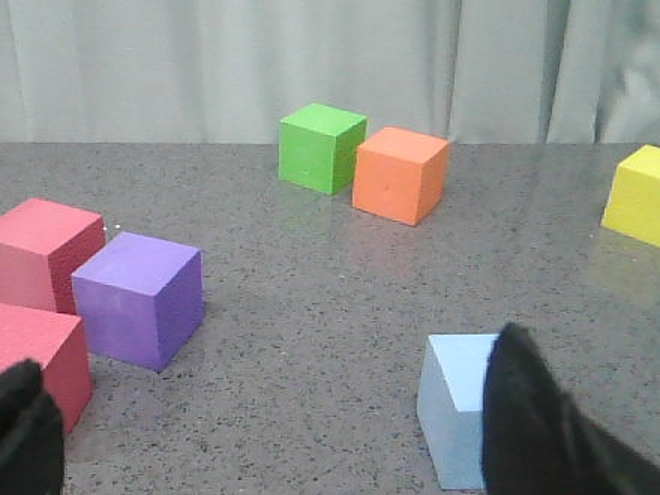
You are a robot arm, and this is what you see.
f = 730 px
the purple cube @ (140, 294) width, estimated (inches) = 4
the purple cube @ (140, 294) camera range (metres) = 0.44
